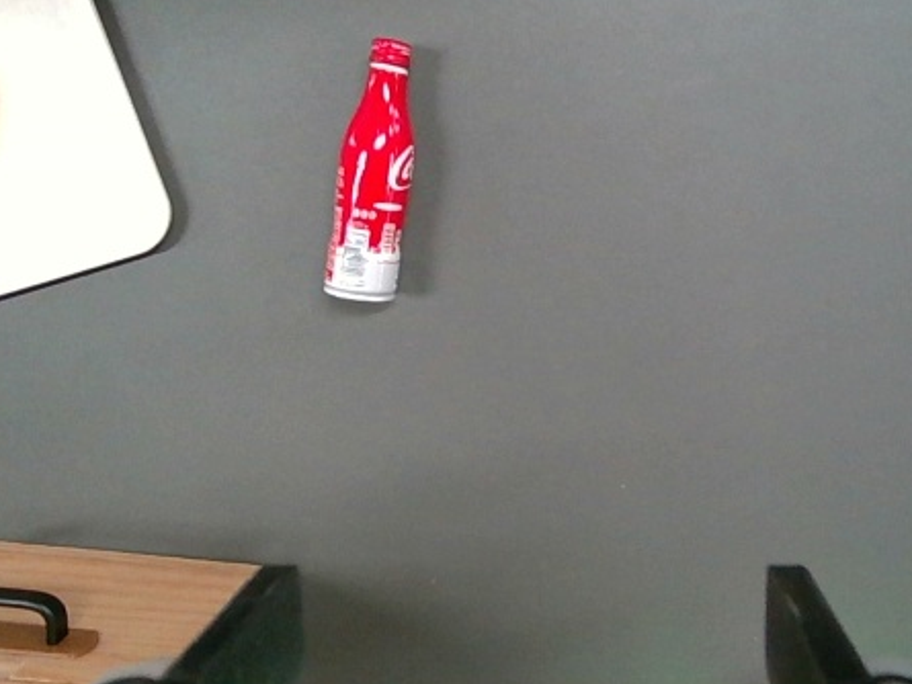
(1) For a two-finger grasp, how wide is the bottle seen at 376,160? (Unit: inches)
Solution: ~2.0 in.
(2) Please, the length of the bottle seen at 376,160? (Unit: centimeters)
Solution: ~19.0 cm.
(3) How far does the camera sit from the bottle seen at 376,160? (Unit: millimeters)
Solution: ~559 mm.
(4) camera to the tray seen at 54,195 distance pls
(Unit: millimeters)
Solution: ~595 mm.
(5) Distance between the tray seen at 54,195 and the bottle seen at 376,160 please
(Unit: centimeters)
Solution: ~25.9 cm.
